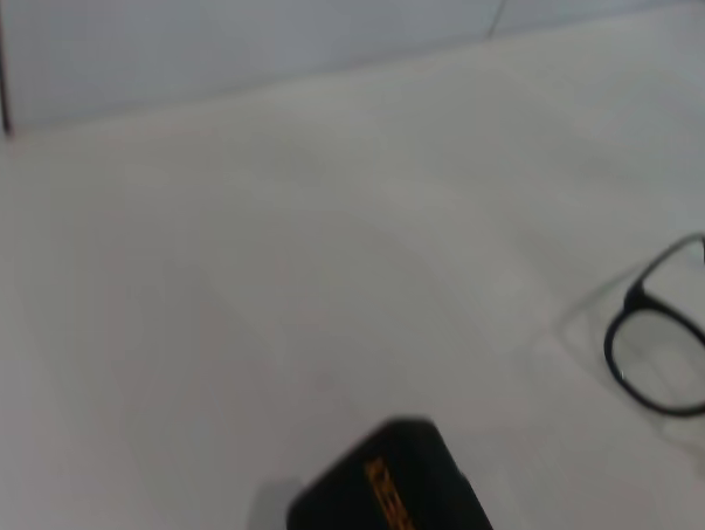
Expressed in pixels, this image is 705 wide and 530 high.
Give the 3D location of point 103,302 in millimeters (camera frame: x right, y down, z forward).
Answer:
(-125, 19, 357)

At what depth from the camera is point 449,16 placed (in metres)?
0.58

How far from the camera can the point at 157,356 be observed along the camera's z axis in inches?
13.50

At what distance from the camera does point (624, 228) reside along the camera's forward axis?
1.639ft

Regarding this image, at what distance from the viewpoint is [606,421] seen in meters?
0.38

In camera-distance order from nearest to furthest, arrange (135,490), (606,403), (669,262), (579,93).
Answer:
(135,490) → (606,403) → (669,262) → (579,93)

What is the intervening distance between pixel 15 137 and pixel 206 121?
0.379 ft

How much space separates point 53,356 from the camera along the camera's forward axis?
331 mm

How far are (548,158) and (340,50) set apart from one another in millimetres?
176

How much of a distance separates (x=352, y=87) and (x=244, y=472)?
32.3cm

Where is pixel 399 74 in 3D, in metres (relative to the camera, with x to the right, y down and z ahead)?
(0.037, -0.151, 0.567)

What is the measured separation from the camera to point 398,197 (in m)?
0.47

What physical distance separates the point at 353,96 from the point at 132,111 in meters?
0.16

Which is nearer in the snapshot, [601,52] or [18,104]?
[18,104]

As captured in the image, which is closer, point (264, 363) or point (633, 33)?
point (264, 363)

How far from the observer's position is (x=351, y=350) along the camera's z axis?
373mm

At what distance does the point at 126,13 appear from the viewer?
414mm

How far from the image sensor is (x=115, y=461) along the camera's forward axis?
0.999ft

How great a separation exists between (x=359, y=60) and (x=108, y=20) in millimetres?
210

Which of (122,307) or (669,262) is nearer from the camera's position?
(122,307)

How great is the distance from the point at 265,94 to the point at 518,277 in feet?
0.72

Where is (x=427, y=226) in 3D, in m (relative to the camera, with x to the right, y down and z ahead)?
(0.048, -0.025, 0.454)

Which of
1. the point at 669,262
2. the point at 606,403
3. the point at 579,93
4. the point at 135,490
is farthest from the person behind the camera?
the point at 579,93
